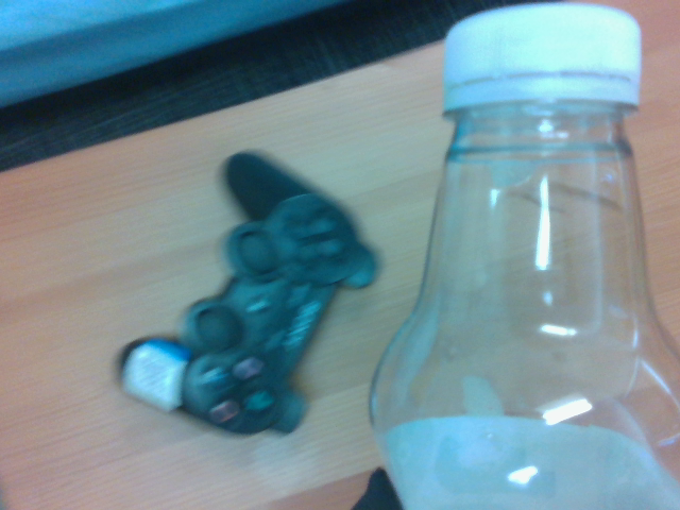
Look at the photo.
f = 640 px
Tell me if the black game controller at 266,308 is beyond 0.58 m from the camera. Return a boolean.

false

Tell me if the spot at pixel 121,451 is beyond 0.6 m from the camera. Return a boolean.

false

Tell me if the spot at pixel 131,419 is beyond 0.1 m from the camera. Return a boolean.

true

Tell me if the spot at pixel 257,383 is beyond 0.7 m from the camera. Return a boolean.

false

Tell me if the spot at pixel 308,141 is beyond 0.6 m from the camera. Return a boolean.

false

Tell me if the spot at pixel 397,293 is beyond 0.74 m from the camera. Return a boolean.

false

